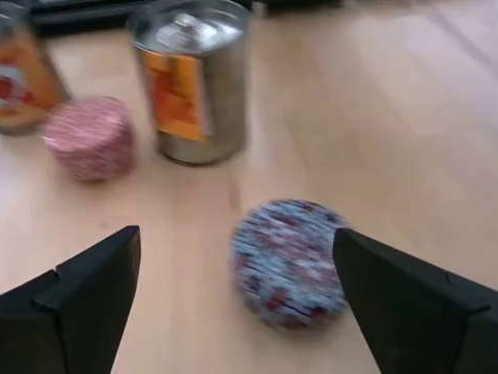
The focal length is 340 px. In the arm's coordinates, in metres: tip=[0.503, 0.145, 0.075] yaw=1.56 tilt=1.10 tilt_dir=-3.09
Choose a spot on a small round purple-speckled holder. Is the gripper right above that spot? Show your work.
Small round purple-speckled holder: pixel (286, 259)
Where the gripper would land: (250, 334)
Error right in the picture ≈ 0.019 m
Error up in the picture ≈ 0.019 m
Picture right, in the arm's axes = (cos(yaw), sin(yaw)) = (cos(1.56), sin(1.56)) = (0.011, 1.000)
Picture up, in the arm's axes = (-sin(yaw), cos(yaw)) = (-1.000, 0.011)
Move = error right × picture right + error up × picture up = 0.019 × (0.011, 1.000) + 0.019 × (-1.000, 0.011) = (-0.019, 0.019) m
New position = tip + move = (0.503, 0.145) + (-0.019, 0.019) = (0.484, 0.164) m
Distance to move = √((-0.019)² + 0.019²) = 0.027 m
Lined up (within 0.02 m)? 0.027 ≥ 0.02, so no
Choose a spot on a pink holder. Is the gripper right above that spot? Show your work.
Pink holder: pixel (91, 135)
Where the gripper would land: (250, 334)
Error right in the picture ≈ -0.095 m
Error up in the picture ≈ 0.119 m
Picture right, in the arm's axes = (cos(yaw), sin(yaw)) = (cos(1.56), sin(1.56)) = (0.011, 1.000)
Picture up, in the arm's axes = (-sin(yaw), cos(yaw)) = (-1.000, 0.011)
Move = error right × picture right + error up × picture up = -0.095 × (0.011, 1.000) + 0.119 × (-1.000, 0.011) = (-0.120, -0.094) m
New position = tip + move = (0.503, 0.145) + (-0.120, -0.094) = (0.383, 0.051) m
Distance to move = √((-0.120)² + (-0.094)²) = 0.152 m
Lined up (within 0.02 m)? 0.152 ≥ 0.02, so no
